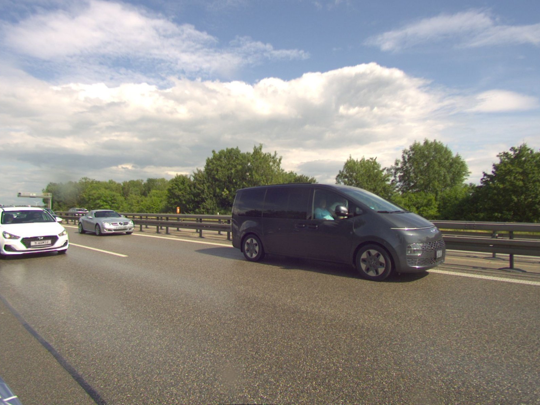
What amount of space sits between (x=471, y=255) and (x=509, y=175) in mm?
22475

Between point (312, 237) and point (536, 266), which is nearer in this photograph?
point (312, 237)

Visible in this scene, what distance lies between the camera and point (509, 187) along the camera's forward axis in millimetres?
28218

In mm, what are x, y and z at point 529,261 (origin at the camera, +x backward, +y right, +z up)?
(-9178, 6714, -1498)

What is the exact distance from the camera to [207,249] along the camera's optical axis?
1118 centimetres

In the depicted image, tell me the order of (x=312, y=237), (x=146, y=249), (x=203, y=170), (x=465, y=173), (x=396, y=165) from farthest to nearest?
(x=203, y=170) > (x=396, y=165) > (x=465, y=173) > (x=146, y=249) > (x=312, y=237)

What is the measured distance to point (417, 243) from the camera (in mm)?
7029

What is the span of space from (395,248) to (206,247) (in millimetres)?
7049

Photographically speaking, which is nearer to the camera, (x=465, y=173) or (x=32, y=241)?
(x=32, y=241)

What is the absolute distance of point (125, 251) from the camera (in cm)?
1054

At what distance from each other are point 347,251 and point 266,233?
85.8 inches

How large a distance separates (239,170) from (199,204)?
9552mm

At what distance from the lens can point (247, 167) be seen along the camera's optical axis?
51200 mm

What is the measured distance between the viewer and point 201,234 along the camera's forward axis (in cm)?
1808

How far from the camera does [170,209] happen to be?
62.9 m

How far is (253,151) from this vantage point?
49731 mm

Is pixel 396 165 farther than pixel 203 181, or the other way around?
pixel 203 181

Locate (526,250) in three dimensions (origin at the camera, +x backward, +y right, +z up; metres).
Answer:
(-7.42, 5.37, -0.99)

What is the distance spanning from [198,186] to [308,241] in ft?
160

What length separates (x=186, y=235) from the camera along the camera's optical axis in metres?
17.1

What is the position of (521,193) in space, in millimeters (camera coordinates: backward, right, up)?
(-26913, 19139, 663)

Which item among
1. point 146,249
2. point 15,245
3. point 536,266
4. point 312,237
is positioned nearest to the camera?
point 312,237

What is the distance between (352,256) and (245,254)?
9.94 ft
